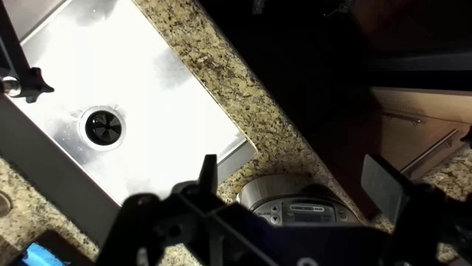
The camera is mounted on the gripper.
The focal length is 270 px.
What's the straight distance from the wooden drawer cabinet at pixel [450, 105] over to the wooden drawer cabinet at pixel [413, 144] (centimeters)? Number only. 13.6
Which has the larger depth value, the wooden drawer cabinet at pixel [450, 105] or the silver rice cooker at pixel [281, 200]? wooden drawer cabinet
